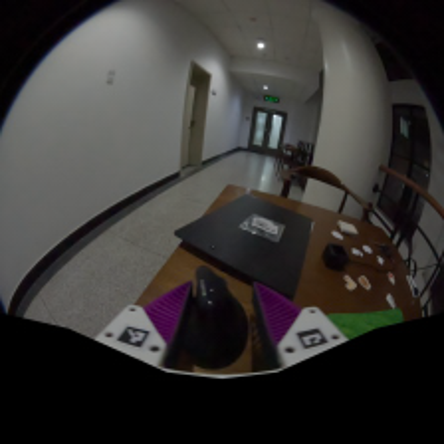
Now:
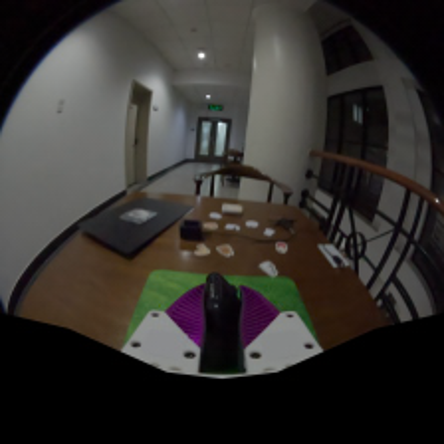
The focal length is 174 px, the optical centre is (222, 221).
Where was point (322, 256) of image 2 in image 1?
[408, 287]
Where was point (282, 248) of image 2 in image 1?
[392, 279]
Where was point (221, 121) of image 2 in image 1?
[276, 114]
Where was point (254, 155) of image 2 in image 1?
[326, 159]
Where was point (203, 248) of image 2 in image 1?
[350, 281]
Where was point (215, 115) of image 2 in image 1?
[270, 107]
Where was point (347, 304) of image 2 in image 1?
out of view
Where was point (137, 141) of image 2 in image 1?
[194, 124]
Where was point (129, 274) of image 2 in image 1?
hidden
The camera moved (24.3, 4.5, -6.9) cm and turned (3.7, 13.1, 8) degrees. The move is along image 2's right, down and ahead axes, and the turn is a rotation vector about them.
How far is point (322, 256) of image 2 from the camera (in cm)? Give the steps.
In image 1: (408, 287)
Lens distortion: too large to triangulate
Estimated depth ≈ 37.4 cm
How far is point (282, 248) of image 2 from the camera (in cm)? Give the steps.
In image 1: (392, 279)
Lens distortion: too large to triangulate
Estimated depth ≈ 39.8 cm
